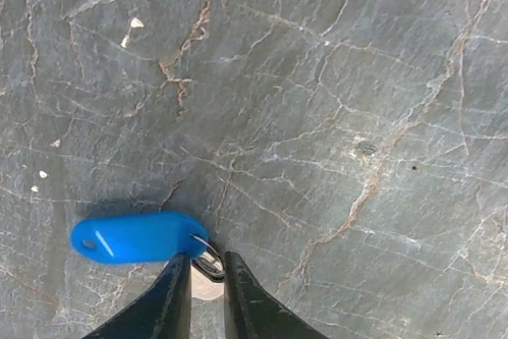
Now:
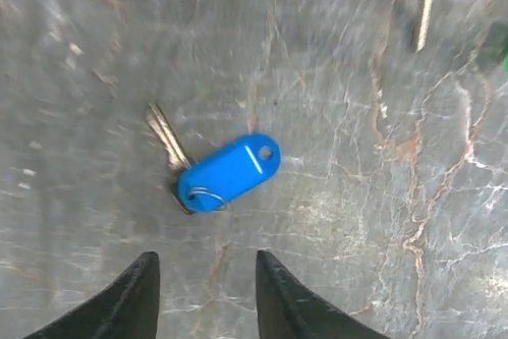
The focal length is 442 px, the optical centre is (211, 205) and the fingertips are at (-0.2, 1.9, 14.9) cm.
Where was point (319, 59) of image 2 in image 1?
[505, 124]
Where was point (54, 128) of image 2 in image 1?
[87, 129]
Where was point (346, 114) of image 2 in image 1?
out of view
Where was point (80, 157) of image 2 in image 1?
[116, 172]
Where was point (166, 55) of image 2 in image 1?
[275, 66]
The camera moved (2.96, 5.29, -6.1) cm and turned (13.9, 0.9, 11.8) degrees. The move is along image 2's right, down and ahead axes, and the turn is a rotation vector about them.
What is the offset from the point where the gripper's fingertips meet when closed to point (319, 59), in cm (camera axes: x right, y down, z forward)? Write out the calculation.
In image 1: (505, 124)
Lens distortion: small
With the camera's turn undone = (505, 124) rotated by (-13.9, -0.9, -11.8) degrees = (476, 176)
Shift in x = 476 - 319 = 157 px
Pixels from centre = 476 - 211 = 265 px
Depth = (focal length * move right - pixels from centre * move ahead) / shift = (442 * 2.96 - 265 * (-6.1)) / 157 = (1308.32 - (-1616.5)) / 157 = 2924.82 / 157 = 18.6 cm
Right of the camera = (x - centre x) * depth / focal length = (319 - 211) * 18.6 / 442 = 4.5 cm
Down from the camera = (y - centre y) * depth / focal length = (59 - 205) * 18.6 / 442 = -6.1 cm
From the fingertips = (right, down, depth) - fingertips = (4.5, -6.1, 18.6) - (-0.2, 1.9, 14.9) = (4.7, -8.0, 3.7) cm
Is that point where the fingertips would close? no
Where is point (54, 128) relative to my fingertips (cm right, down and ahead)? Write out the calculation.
In image 1: (87, 129)
Lens distortion: small
With the camera's turn undone = (87, 129) rotated by (-13.9, -0.9, -11.8) degrees = (78, 264)
Shift in y = 264 - 128 = 136 px
Pixels from centre = 264 - 205 = 59 px
Depth = (focal length * move down - pixels from centre * move ahead) / shift = (442 * 5.29 - 59 * (-6.1)) / 136 = (2338.18 - (-359.9)) / 136 = 2698.08 / 136 = 19.8 cm
Right of the camera = (x - centre x) * depth / focal length = (54 - 211) * 19.8 / 442 = -7.0 cm
Down from the camera = (y - centre y) * depth / focal length = (128 - 205) * 19.8 / 442 = -3.4 cm
From the fingertips = (right, down, depth) - fingertips = (-7.0, -3.4, 19.8) - (-0.2, 1.9, 14.9) = (-6.8, -5.3, 4.9) cm
Is that point where the fingertips would close? no
